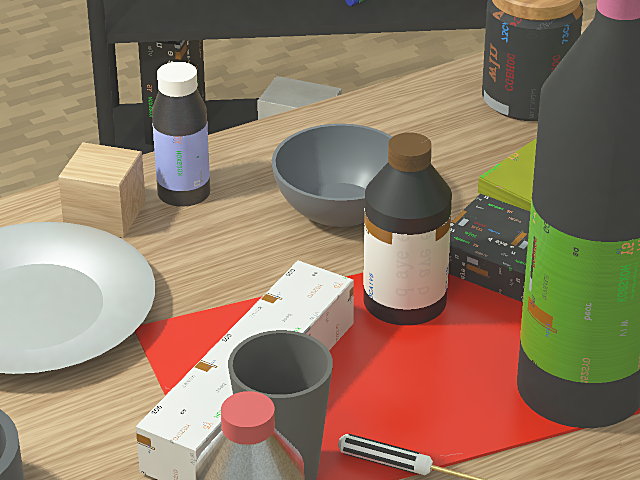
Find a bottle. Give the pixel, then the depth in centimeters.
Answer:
[407, 235], 123.8 centimeters

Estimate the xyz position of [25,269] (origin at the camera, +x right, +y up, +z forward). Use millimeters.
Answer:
(-220, -22, 1334)

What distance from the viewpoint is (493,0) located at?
57.92 inches

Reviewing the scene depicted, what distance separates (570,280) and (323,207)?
271 millimetres

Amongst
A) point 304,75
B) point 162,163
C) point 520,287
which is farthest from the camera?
point 304,75

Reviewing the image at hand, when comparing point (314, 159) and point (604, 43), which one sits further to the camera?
point (314, 159)

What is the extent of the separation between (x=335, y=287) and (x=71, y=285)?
0.20 meters

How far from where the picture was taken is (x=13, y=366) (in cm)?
122.9

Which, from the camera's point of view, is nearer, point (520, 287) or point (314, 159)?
point (520, 287)

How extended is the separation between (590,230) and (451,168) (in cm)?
36.0

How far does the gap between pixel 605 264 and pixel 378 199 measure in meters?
0.19

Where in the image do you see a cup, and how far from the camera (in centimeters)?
(284, 374), 114.7 centimeters

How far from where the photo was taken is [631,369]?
1.18 metres

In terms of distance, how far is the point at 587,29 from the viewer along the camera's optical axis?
1069mm

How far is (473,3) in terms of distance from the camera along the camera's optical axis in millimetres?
2405

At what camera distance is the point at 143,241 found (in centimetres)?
137.3

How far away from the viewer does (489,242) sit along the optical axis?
51.99 inches

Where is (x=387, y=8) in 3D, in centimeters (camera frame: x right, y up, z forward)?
(9.1, 31.1, 239.5)

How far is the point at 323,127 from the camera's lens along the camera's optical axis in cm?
142.1
